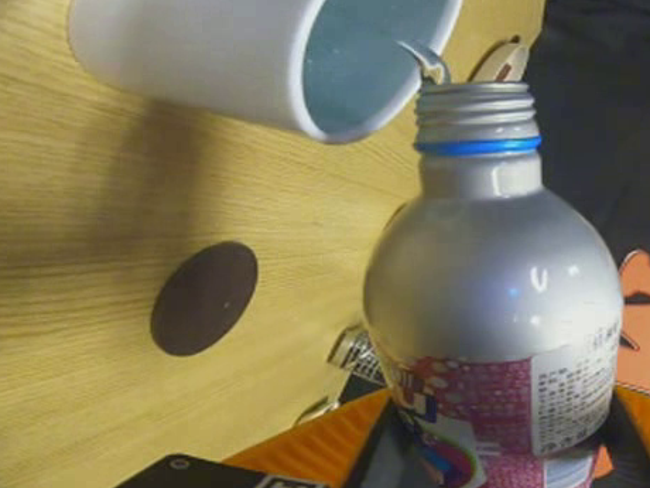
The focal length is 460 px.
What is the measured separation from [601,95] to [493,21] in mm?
326

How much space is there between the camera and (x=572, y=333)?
88 millimetres

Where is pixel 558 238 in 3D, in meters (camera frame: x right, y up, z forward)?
(0.052, 0.001, 0.092)

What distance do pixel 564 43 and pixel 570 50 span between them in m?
0.024

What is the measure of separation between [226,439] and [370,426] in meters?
0.378

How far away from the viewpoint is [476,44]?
53.6cm

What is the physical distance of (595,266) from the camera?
9.2 centimetres

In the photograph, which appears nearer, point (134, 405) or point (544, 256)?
point (544, 256)

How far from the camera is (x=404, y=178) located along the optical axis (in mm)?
566

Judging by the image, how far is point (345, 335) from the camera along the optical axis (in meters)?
0.628

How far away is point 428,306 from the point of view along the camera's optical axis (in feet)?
0.318

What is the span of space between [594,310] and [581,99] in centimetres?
82.0

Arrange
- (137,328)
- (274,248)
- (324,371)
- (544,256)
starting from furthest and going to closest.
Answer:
1. (324,371)
2. (274,248)
3. (137,328)
4. (544,256)

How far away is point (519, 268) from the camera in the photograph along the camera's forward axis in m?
0.089

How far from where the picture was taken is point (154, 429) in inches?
12.49

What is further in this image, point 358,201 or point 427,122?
point 358,201

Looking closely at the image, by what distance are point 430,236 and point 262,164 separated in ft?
0.755

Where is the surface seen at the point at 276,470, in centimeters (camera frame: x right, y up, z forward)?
(-1.8, -6.3, 10.0)

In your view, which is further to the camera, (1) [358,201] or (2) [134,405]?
(1) [358,201]

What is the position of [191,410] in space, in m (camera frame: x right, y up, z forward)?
(-0.130, -0.162, 0.362)

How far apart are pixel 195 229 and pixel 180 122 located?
0.083 metres

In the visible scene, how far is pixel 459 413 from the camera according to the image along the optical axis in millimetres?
104

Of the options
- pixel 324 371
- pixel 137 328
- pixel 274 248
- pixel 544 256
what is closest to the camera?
pixel 544 256
